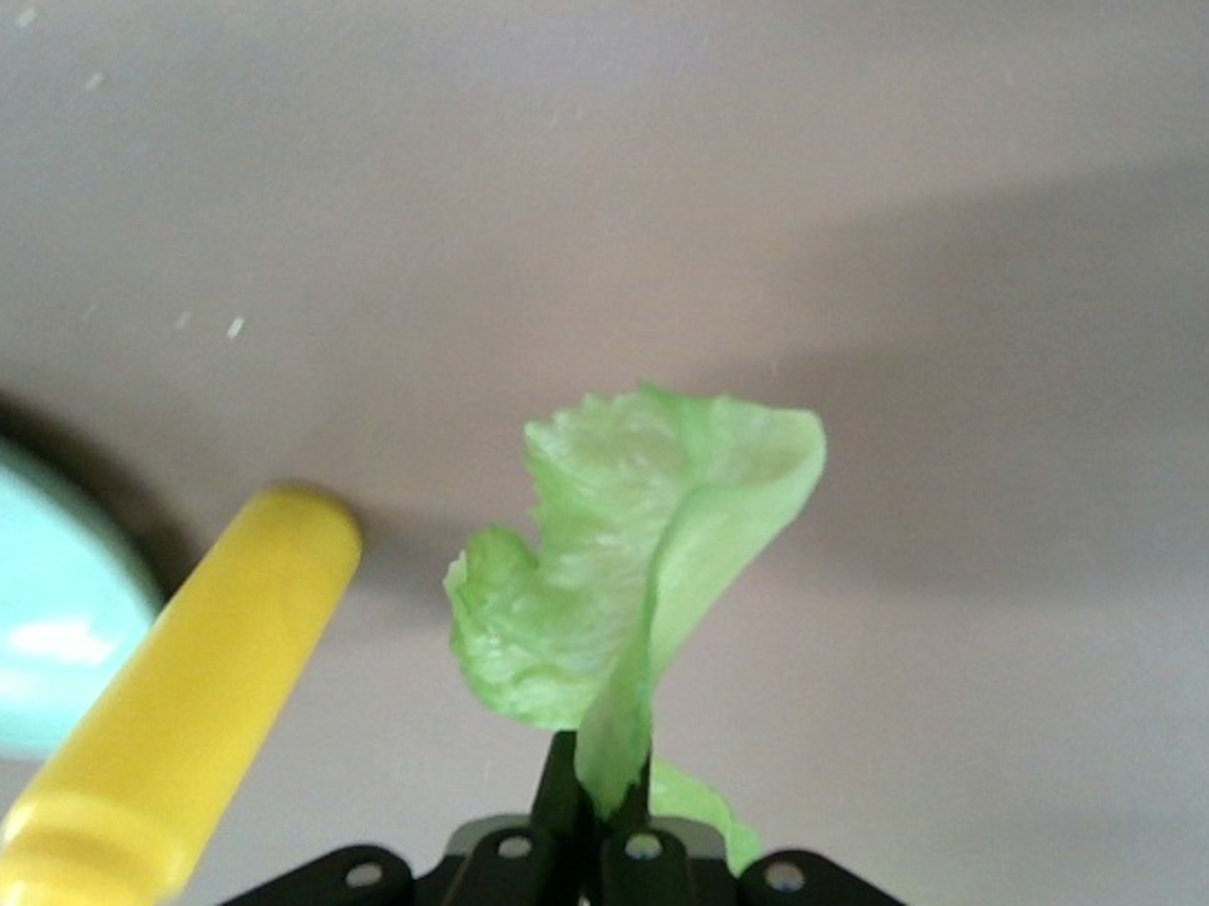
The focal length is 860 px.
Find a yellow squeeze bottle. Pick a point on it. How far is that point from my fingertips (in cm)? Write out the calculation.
Where the fingertips would meet: at (606, 785), depth ≈ 16.4 cm
Yellow squeeze bottle: at (104, 836), depth ≈ 21.1 cm
Ahead = object depth − fingertip depth = 21.1 − 16.4 = 4.7 cm
Right of the fingertips ≈ -12.8 cm
Down from the fingertips ≈ 3.0 cm
Straight-line distance = √(ahead² + right² + down²) = √(4.7² + (-12.8)² + 3.0²) = 14.0 cm
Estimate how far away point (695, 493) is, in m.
0.142
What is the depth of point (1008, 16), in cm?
20.6
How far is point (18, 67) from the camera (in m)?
0.237
